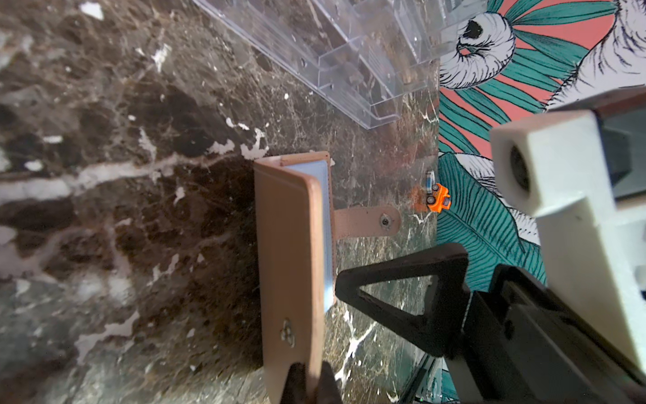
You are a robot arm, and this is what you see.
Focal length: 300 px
less depth (the spot at pixel column 266, row 3 vs the spot at pixel column 420, row 181) ... The spot at pixel column 266, row 3.
nearer item, the spot at pixel column 571, row 132 vs the spot at pixel column 598, row 14 ... The spot at pixel column 571, row 132.
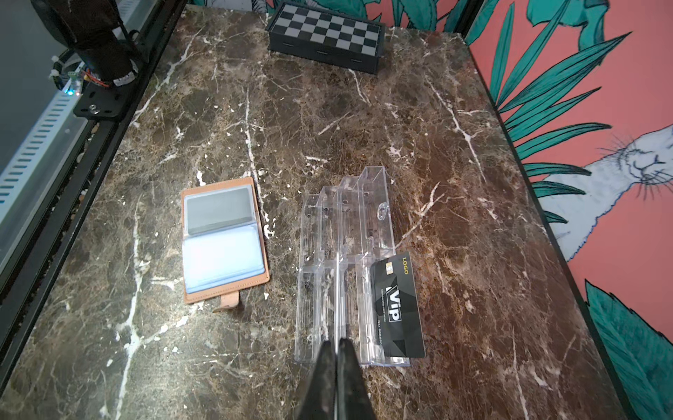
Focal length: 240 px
less depth (the grey rectangle near column 218, row 209 vs the spot at pixel column 332, row 64) ... The grey rectangle near column 218, row 209.
nearer item, the spot at pixel column 526, row 146 vs the spot at pixel column 209, row 250 ... The spot at pixel column 209, row 250.
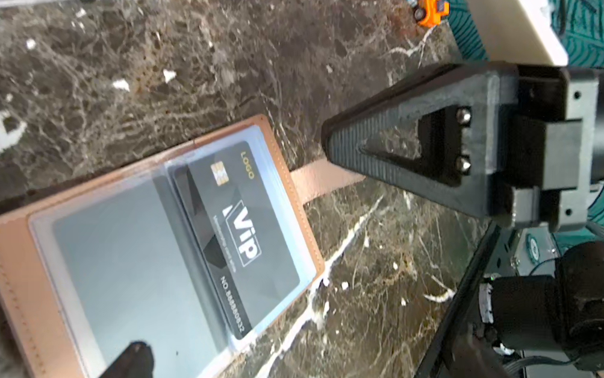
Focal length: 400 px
less depth (the spot at pixel column 419, row 251 vs the card holder near column 7, row 274) ... The card holder near column 7, row 274.
nearer item, the spot at pixel column 167, row 301 vs the spot at pixel column 297, row 266 ... The spot at pixel column 167, row 301.
